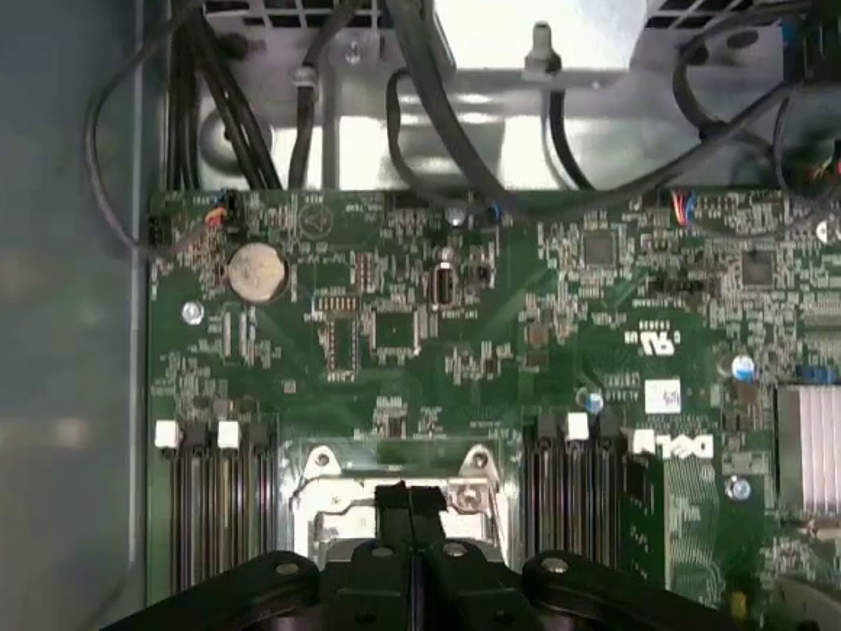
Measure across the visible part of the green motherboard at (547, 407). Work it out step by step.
True size ≈ 24.2 cm
Edge pixels: (148, 407), (831, 407)
Size in pixels = 831 − 148 = 683 px
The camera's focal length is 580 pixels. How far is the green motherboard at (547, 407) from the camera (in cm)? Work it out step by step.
Depth = focal length × true size / size in pixels = 580 × 24.2 / 683 = 20.6 cm
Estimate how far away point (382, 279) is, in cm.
21.0
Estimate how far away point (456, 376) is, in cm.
20.9
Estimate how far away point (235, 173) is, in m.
0.227
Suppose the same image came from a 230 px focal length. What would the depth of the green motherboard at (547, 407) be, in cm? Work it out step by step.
Depth = focal length × true size / size in pixels = 230 × 24.2 / 683 = 8.1 cm
